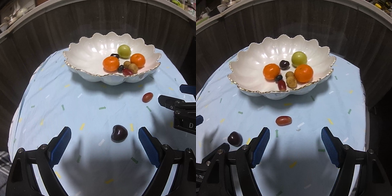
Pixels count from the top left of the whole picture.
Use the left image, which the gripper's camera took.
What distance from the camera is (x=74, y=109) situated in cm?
19.7

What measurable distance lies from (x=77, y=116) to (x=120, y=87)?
0.403 feet

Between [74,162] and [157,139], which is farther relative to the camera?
[74,162]

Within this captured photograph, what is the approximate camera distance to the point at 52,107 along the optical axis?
0.671 feet

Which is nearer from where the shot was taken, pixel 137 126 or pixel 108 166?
pixel 108 166

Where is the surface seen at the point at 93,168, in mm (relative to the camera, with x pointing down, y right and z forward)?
(118, -9, 124)

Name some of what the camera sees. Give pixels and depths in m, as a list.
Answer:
- red oval tomato (147,97): 0.186 m
- dark cherry (119,133): 0.140 m
- white scalloped bowl (90,49): 0.318 m
- blue cloth (75,108): 0.198 m

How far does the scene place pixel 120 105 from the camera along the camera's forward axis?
0.194 m

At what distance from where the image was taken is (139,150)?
0.133 m

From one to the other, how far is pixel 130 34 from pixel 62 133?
2.025 ft

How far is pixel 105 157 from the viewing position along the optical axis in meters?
0.134

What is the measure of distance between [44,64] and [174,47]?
0.836m

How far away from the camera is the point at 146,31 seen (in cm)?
41.4

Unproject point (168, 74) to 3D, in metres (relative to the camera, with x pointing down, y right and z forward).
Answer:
(-0.083, 0.231, 0.236)

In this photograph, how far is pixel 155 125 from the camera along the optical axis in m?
0.156

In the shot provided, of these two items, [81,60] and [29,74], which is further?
[29,74]

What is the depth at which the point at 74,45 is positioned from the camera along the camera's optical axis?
279 mm

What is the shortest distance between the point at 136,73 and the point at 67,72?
21.2 cm
